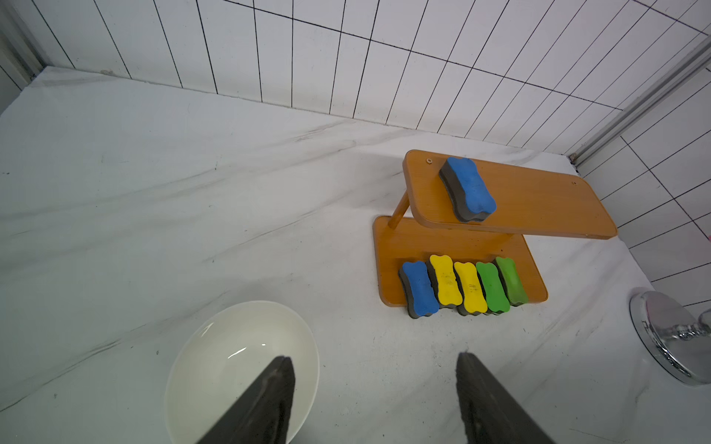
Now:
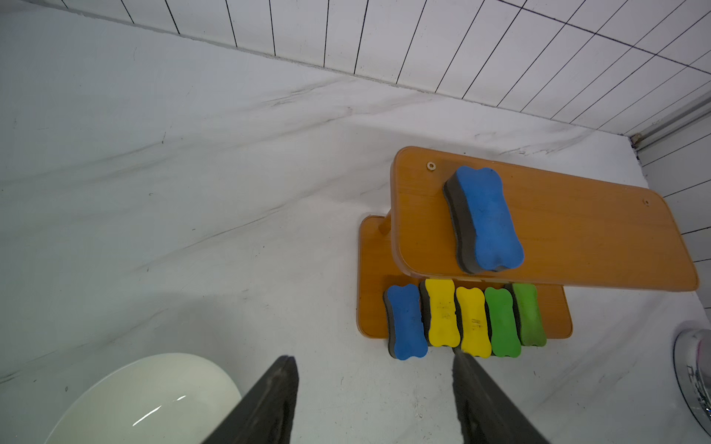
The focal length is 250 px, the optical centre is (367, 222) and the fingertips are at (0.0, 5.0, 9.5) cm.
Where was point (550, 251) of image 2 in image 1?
[513, 210]
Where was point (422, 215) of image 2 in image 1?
[428, 189]
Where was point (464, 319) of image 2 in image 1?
[463, 285]
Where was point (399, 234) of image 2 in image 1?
[416, 199]
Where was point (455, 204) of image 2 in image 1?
[448, 180]
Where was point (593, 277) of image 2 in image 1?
[544, 226]
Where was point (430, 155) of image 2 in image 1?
[427, 154]
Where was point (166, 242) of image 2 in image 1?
[225, 240]
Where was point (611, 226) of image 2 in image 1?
[552, 196]
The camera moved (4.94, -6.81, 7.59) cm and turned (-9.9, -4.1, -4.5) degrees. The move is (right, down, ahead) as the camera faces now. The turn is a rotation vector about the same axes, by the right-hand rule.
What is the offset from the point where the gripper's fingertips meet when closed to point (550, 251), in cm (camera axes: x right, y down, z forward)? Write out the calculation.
Same point in image 1: (513, 210)
Lens distortion: small
Corrected for the turn = (513, 210) rotated by (9.9, 4.1, 4.5) degrees = (544, 177)
Parallax in y = 177 − 251 = -74 px
Pixels from centre = 177 − 222 = -45 px
Depth = (focal length × move down − pixels from centre × move ahead) ÷ parallax = (250 × (-6.81) − (-45) × 7.59) ÷ (-74) = (-1702.5 − (-341.55)) ÷ (-74) = -1360.95 ÷ (-74) = 18.4 cm
Right of the camera ≈ 13.4 cm
Down from the camera ≈ 2.0 cm
Offset = (right, down, depth) − fingertips = (13.4, 2.0, 18.4) − (0.0, 5.0, 9.5) = (13.4, -3.0, 8.9) cm
Between the fingers? no
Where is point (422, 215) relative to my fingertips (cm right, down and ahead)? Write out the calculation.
Same point in image 1: (428, 189)
Lens distortion: small
Corrected for the turn = (428, 189) rotated by (9.9, 4.1, 4.5) degrees = (454, 148)
Parallax in y = 148 − 215 = -67 px
Pixels from centre = 148 − 222 = -74 px
Depth = (focal length × move down − pixels from centre × move ahead) ÷ parallax = (250 × (-6.81) − (-74) × 7.59) ÷ (-67) = (-1702.5 − (-561.66)) ÷ (-67) = -1140.84 ÷ (-67) = 17.0 cm
Right of the camera = (x − centre x) × depth ÷ focal length = (422 − 367) × 17.0 ÷ 250 = 3.7 cm
Down from the camera = (y − centre y) × depth ÷ focal length = (215 − 222) × 17.0 ÷ 250 = -0.5 cm
Offset = (right, down, depth) − fingertips = (3.7, -0.5, 17.0) − (0.0, 5.0, 9.5) = (3.7, -5.5, 7.5) cm
Between the fingers? no
